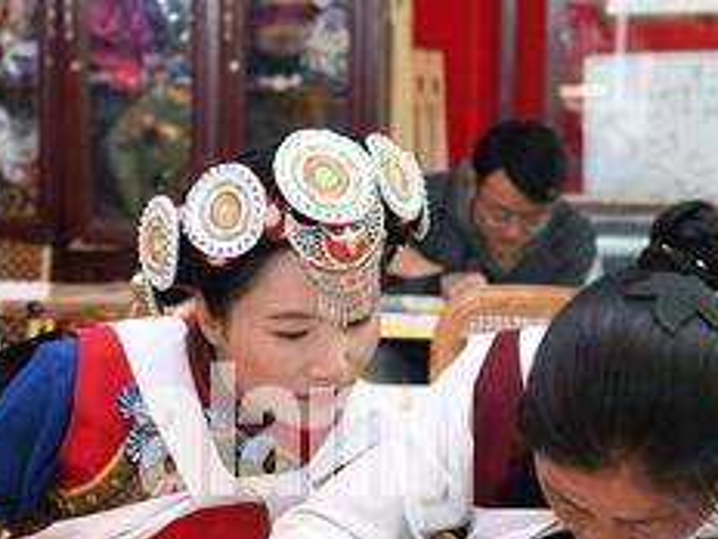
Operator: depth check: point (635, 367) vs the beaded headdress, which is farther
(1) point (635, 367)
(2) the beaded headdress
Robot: 2
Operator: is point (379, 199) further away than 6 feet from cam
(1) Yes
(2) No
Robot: 1
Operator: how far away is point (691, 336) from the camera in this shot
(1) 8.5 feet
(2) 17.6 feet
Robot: 1
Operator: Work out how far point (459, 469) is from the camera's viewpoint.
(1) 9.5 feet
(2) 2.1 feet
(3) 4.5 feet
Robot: 1
